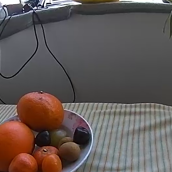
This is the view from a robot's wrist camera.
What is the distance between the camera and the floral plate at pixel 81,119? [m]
roughly 0.313 m
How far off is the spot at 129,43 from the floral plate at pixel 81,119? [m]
roughly 0.300 m
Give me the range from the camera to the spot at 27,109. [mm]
roughly 278 mm
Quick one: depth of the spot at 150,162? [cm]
roughly 25.8 cm
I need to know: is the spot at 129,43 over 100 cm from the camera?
no
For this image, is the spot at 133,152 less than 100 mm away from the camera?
no
